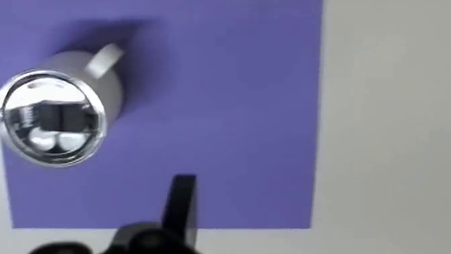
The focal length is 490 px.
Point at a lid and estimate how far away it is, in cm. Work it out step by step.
Location: (47, 115)
Opposite edges: (12, 83), (86, 157)
Span in the image = √((86 - 12)² + (157 - 83)²) = 105 px
Actual span ≈ 8.3 cm
Depth = focal length × actual span / span in the image = 490 × 8.3 / 105 = 38.7 cm
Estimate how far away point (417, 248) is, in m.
0.58
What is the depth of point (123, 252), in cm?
11.8
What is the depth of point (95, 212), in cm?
53.7
